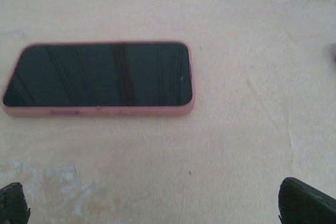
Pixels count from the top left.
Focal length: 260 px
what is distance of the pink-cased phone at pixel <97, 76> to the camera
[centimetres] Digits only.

21

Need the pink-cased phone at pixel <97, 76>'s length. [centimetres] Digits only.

15

